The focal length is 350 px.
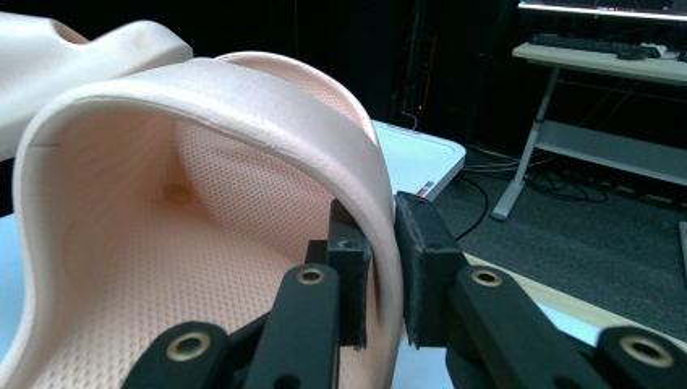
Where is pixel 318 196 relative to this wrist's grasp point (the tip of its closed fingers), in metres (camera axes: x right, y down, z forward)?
(-0.021, -0.005, 0.058)

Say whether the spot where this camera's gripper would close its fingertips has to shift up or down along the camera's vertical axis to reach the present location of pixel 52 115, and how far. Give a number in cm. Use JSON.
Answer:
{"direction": "up", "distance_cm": 2.5}

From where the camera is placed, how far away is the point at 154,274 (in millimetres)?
157

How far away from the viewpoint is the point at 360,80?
1.729 metres

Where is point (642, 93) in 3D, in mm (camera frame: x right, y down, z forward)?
(1314, -444, 1534)

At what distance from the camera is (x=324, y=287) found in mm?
67

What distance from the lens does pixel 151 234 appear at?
16.5cm

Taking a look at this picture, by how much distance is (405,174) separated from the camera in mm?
273

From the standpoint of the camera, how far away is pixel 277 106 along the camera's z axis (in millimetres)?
87

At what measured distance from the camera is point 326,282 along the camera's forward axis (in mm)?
68

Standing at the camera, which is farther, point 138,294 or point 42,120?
point 138,294

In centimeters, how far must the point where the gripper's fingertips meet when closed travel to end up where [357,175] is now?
3.2

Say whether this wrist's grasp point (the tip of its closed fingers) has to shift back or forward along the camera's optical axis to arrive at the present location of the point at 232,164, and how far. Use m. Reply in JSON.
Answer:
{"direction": "forward", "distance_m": 0.063}

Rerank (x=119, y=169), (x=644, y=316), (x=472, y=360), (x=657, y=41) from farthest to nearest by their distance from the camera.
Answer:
(x=657, y=41), (x=644, y=316), (x=119, y=169), (x=472, y=360)

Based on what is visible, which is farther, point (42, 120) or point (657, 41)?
point (657, 41)

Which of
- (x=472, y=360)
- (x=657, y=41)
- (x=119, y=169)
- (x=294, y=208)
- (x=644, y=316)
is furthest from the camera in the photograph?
(x=657, y=41)

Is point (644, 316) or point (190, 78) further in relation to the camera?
point (644, 316)

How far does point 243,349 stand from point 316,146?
44 mm

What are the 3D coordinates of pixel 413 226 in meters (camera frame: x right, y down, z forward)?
(0.017, 0.008, 0.086)

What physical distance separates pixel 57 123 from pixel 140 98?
2.6 cm

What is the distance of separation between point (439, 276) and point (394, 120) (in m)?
1.937

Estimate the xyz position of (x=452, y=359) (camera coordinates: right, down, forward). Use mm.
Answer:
(23, 35, 74)

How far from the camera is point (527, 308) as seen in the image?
0.060 meters

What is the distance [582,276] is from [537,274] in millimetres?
179

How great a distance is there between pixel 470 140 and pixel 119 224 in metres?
1.592

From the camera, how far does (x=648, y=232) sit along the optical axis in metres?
1.616

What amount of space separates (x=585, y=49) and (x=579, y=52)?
6.3cm
